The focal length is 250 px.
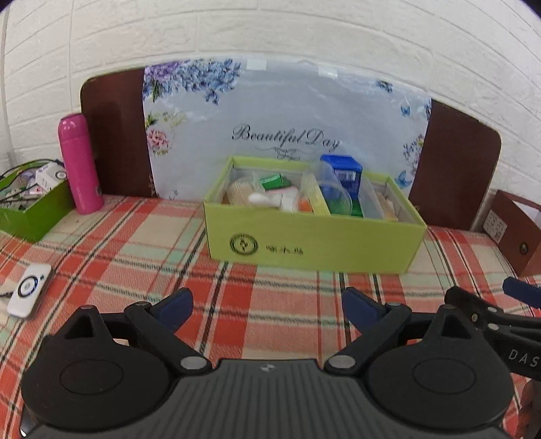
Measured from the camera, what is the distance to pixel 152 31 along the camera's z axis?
296mm

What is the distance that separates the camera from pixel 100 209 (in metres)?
0.424

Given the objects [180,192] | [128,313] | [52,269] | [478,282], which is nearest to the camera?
[128,313]

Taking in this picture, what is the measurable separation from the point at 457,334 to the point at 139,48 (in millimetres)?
524

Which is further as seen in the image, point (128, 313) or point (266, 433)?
point (128, 313)

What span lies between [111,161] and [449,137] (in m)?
0.650

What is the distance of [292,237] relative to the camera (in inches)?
11.76

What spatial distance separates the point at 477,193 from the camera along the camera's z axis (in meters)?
0.393

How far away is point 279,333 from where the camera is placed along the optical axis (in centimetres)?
25.4

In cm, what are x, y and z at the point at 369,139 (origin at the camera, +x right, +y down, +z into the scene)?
(16.8, -14.6, 37.0)

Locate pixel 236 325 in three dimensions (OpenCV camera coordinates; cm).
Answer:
(-3.3, 10.6, 25.8)

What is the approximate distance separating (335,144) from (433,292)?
0.280 metres

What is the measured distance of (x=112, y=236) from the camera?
35.2 centimetres

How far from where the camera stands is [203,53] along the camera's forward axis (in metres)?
0.326

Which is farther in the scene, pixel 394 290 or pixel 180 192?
pixel 180 192

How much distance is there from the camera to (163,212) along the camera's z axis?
0.414 meters

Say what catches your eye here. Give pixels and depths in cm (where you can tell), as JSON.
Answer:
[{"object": "clear plastic cup", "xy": [333, 187]}, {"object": "plaid tablecloth", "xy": [271, 304], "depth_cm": 28.3}, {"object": "pink flask", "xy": [79, 165], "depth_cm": 36.1}, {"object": "floral board", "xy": [287, 111], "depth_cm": 35.7}, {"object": "white power bank", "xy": [29, 290]}, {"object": "small green carton", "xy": [276, 181], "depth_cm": 35.2}]

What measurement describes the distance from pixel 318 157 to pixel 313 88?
0.116m
